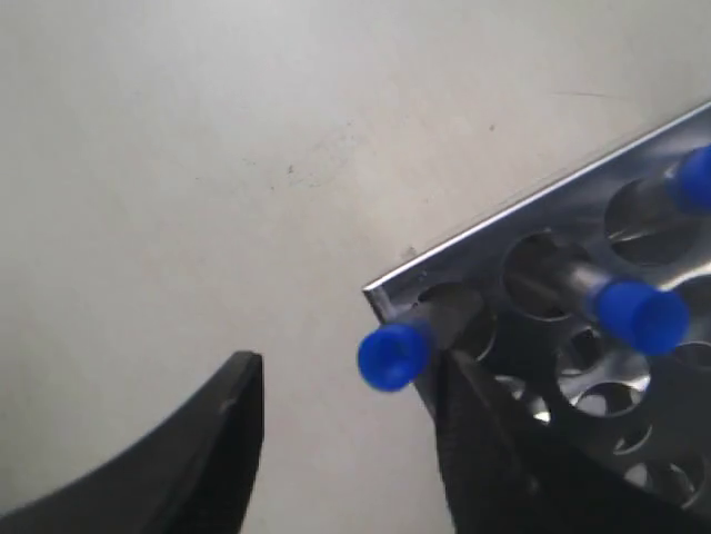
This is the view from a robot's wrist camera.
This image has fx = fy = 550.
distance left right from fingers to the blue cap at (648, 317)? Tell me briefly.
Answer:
Taken left-right from the claw, the blue cap at (648, 317) is located 51 mm right.
